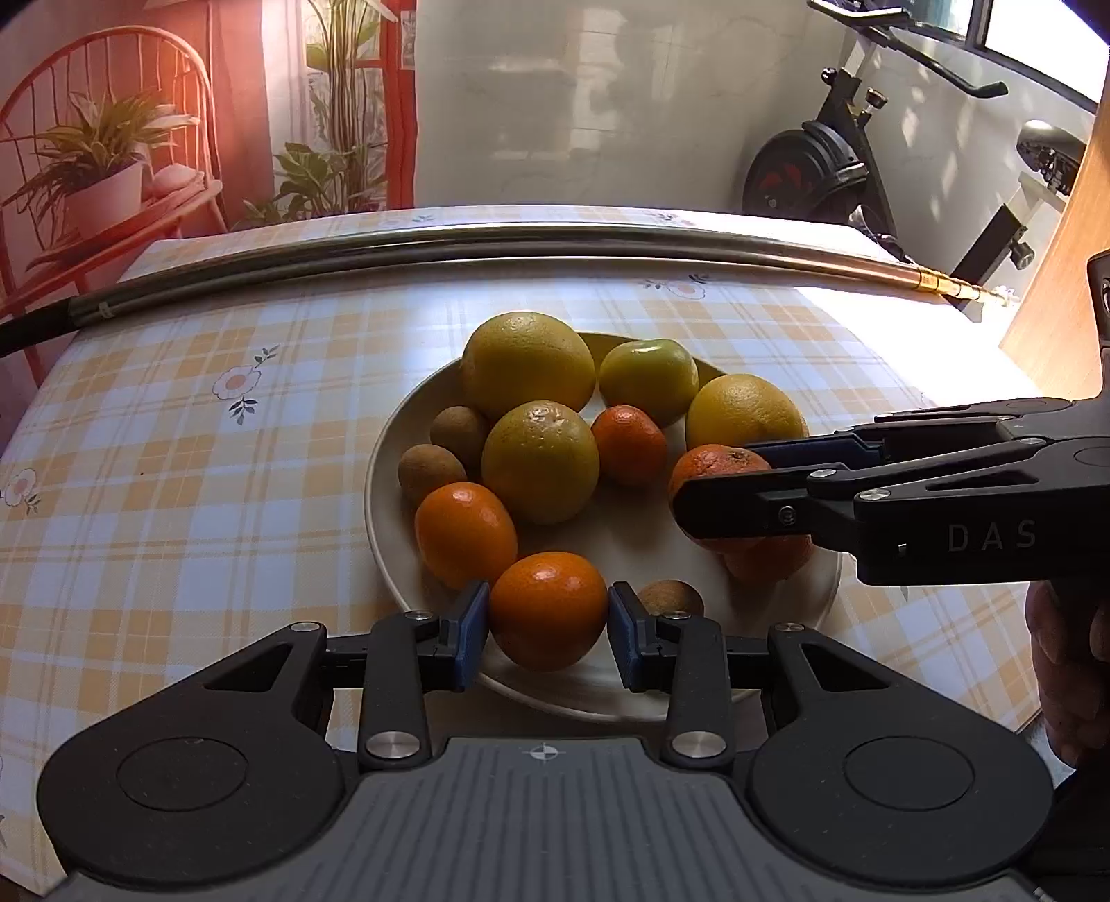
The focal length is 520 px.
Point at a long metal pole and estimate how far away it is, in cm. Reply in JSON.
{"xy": [486, 239], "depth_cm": 35.7}
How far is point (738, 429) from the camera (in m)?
0.197
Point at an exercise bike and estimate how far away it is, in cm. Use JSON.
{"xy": [833, 159], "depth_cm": 94.8}
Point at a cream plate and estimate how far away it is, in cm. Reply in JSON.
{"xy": [379, 486], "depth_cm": 19.2}
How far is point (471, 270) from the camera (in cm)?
36.1
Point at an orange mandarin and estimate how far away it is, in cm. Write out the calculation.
Position in the image: (549, 597)
Edges: (548, 551), (548, 671)
Apparent span = 671 - 551 = 120 px
Actual span: about 3.4 cm
Depth = focal length * actual span / apparent span = 520 * 3.4 / 120 = 14.7 cm
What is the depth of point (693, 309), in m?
0.351
